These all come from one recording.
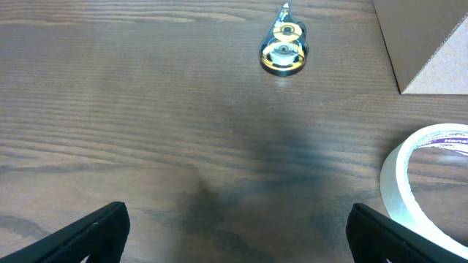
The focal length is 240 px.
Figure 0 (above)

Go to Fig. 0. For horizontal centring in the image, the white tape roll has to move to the left.
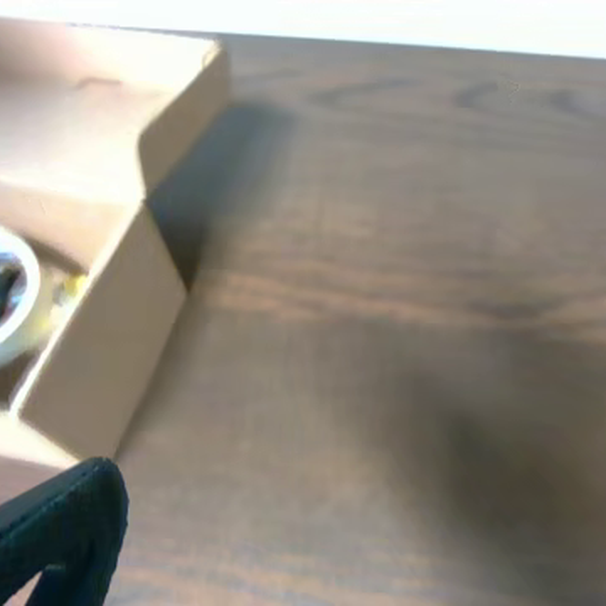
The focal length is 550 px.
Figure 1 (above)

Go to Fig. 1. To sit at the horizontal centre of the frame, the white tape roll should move right.
